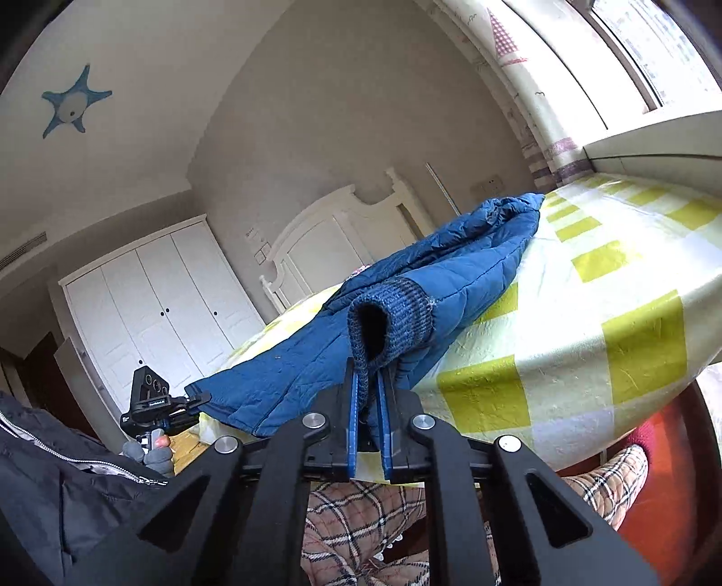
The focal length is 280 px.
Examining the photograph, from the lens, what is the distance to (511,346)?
0.154 metres

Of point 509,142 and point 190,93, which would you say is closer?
point 509,142

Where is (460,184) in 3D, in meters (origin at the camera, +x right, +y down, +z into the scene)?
(0.478, -0.564, 1.231)

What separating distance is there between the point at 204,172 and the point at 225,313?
1.416 m

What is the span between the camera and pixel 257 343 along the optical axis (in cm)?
71.8

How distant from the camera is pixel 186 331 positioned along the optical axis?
6.645 ft

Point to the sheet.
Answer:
(608,293)

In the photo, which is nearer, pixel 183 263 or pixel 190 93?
pixel 190 93

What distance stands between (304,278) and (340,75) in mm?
1424

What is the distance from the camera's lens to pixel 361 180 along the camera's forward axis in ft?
4.906

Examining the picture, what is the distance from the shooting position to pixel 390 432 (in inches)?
3.15

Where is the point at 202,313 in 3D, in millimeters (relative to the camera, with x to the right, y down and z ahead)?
(-1433, 129, 2186)

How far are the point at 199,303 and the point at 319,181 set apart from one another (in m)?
1.526

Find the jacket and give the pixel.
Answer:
(451, 270)

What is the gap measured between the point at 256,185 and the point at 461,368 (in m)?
2.188

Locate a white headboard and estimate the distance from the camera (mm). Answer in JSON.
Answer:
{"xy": [325, 225], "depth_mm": 1708}

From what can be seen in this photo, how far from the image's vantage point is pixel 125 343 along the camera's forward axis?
1.602m

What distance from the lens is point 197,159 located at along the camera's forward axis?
218.4 centimetres

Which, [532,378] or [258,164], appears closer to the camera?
[532,378]

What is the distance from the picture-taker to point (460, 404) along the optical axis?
164mm
